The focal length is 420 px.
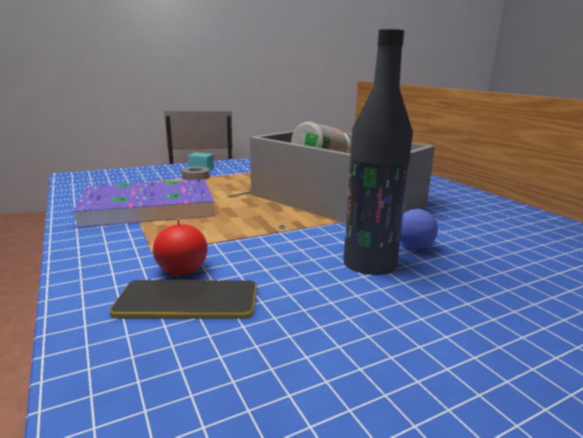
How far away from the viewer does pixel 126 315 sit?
45.1 centimetres

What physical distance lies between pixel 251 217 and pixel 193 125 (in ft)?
7.001

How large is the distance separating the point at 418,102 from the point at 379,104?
66.4 cm

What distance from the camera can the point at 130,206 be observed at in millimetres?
707

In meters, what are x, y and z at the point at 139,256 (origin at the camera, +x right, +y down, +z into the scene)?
(-0.213, 0.053, 0.597)

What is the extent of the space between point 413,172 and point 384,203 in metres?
0.257

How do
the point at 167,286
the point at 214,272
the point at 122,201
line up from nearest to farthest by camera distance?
the point at 167,286, the point at 214,272, the point at 122,201

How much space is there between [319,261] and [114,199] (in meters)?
0.389

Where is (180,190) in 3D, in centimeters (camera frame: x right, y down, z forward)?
(-20.8, -5.3, 79.7)

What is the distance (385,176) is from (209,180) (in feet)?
1.840

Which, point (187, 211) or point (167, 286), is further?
point (187, 211)

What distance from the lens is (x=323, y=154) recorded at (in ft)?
2.378

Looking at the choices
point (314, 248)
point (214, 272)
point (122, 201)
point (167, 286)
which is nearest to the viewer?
point (167, 286)

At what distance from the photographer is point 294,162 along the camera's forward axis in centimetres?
77.4

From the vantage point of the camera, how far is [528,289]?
1.718 feet

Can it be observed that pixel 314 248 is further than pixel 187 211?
No

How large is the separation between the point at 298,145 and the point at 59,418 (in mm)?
551

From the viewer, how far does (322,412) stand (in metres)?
0.335

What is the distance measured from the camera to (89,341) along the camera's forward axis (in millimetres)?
417

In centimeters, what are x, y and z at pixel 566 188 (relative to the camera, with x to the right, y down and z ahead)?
(52.4, -5.9, 78.0)

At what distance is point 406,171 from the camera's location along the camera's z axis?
52.1cm

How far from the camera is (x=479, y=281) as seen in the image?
54.4 centimetres

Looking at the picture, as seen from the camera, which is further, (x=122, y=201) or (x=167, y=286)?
(x=122, y=201)
